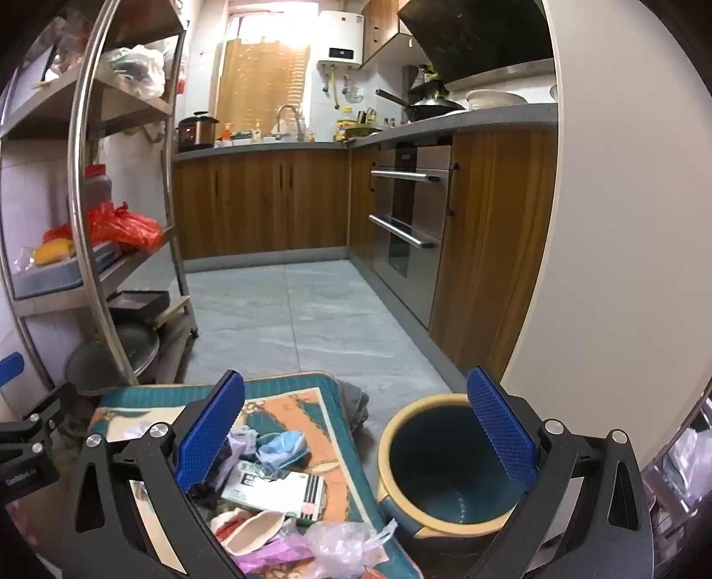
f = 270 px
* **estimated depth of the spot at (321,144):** 58.5 inches.
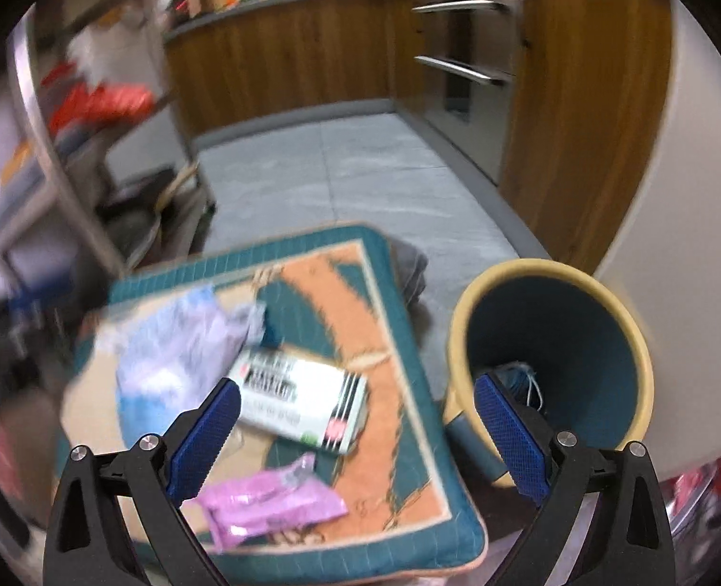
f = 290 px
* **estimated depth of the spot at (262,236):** 31.3 inches.
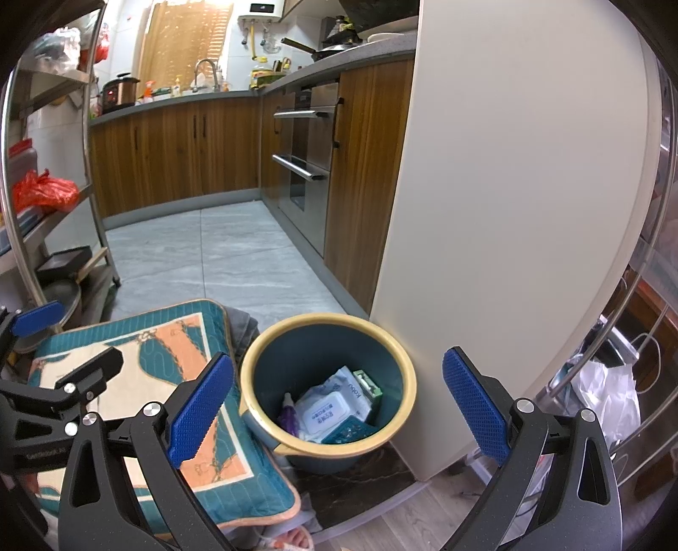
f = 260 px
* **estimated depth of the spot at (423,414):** 15.4 inches.
